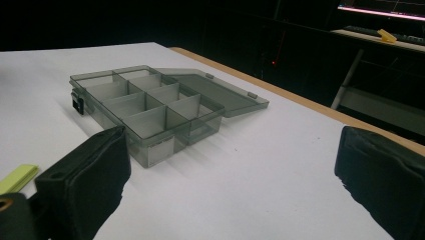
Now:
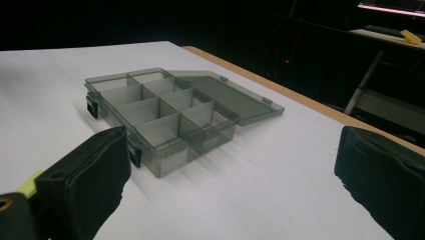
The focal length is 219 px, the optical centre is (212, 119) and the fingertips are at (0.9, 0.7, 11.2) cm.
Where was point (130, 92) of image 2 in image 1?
[116, 87]
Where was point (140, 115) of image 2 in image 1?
[127, 108]
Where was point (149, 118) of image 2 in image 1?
[136, 111]
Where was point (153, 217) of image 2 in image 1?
[141, 205]
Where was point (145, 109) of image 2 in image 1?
[132, 103]
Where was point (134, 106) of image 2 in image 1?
[121, 100]
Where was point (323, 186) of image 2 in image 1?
[313, 178]
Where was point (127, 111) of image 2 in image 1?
[114, 105]
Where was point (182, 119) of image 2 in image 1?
[169, 111]
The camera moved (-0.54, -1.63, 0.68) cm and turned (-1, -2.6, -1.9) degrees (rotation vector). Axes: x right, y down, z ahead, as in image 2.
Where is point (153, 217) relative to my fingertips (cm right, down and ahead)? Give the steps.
In image 1: (141, 205)
Lens distortion: small
With the camera's turn undone = (141, 205) rotated by (1, 2.6, 1.9) degrees = (150, 197)
Disparity in y = 197 - 217 = -20 px
Pixels from centre = 197 - 119 = 78 px
Depth = (focal length * move down - pixels from centre * move ahead) / disparity = (219 * (-1.63) - 78 * 0.68) / (-20) = (-356.97 - 53.04) / (-20) = -410.01 / (-20) = 20.5 cm
Right of the camera = (x - centre x) * depth / focal length = (153 - 212) * 20.5 / 219 = -5.5 cm
Down from the camera = (y - centre y) * depth / focal length = (217 - 119) * 20.5 / 219 = 9.2 cm
Offset = (right, down, depth) - fingertips = (-5.5, 9.2, 20.5) - (0.9, 0.7, 11.2) = (-6.4, 8.5, 9.3) cm
Would closing now pinch that exact spot? no
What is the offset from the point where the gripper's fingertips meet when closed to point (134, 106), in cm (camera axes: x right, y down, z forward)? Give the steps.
In image 1: (121, 100)
Lens distortion: small
With the camera's turn undone = (121, 100) rotated by (1, 2.6, 1.9) degrees = (133, 94)
Disparity in y = 94 - 106 = -12 px
Pixels from centre = 94 - 119 = -25 px
Depth = (focal length * move down - pixels from centre * move ahead) / disparity = (219 * (-1.63) - (-25) * 0.68) / (-12) = (-356.97 - (-17)) / (-12) = -339.97 / (-12) = 28.3 cm
Right of the camera = (x - centre x) * depth / focal length = (134 - 212) * 28.3 / 219 = -10.1 cm
Down from the camera = (y - centre y) * depth / focal length = (106 - 119) * 28.3 / 219 = -1.7 cm
Offset = (right, down, depth) - fingertips = (-10.1, -1.7, 28.3) - (0.9, 0.7, 11.2) = (-11.0, -2.4, 17.1) cm
Would closing now pinch that exact spot? no
